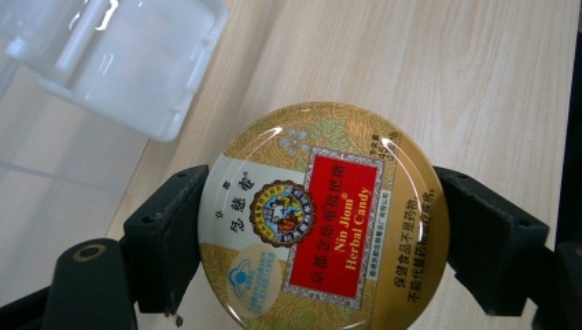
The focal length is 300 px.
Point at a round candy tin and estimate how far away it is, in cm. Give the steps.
Pixel: (324, 216)
Edges: (199, 215), (446, 215)
Size in pixels = 446 − 199 = 247 px
Real size ≈ 6.4 cm
Distance = focal length × real size / size in pixels = 300 × 6.4 / 247 = 7.8 cm
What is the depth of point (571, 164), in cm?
17.8
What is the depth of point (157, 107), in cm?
12.0
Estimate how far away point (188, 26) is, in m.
0.132
